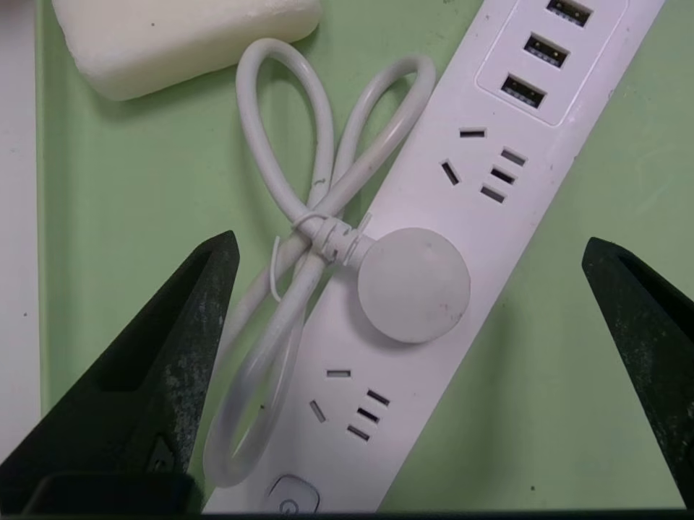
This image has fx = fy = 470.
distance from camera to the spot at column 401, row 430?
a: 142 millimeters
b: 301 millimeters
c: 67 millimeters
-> a
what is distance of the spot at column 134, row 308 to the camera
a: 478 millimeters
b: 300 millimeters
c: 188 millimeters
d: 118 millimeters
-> c
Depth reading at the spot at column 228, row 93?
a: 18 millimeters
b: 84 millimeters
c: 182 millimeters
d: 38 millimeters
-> c
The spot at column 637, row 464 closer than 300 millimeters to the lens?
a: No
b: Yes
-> b
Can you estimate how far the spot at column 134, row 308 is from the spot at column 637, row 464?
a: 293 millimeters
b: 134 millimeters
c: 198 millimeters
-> c
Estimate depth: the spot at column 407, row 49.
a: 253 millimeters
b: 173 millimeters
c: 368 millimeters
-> b
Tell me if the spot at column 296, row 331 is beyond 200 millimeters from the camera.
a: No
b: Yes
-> a
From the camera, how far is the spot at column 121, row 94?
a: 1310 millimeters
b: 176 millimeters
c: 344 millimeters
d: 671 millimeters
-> b
